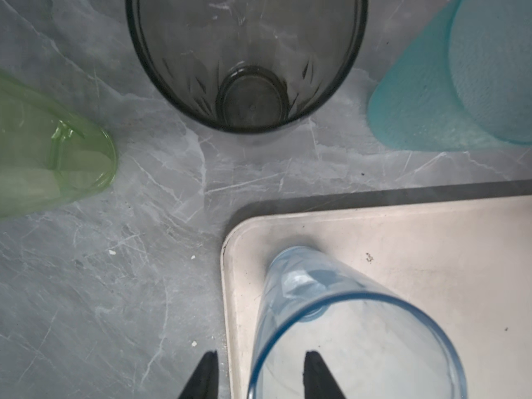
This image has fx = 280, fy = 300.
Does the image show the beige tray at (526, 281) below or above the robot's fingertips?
Above
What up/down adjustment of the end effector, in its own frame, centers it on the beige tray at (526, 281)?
Down 3.0 inches
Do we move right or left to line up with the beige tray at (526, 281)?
Right
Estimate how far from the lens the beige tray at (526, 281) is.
9.7 inches
